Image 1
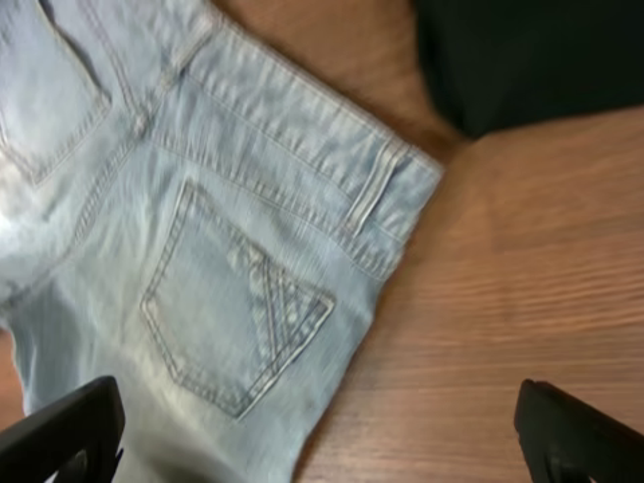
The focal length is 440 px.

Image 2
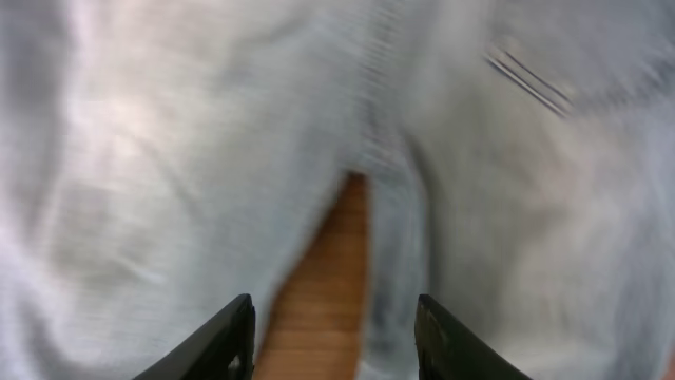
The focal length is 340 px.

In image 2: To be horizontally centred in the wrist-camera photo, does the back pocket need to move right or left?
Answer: left
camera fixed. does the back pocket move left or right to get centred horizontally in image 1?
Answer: right
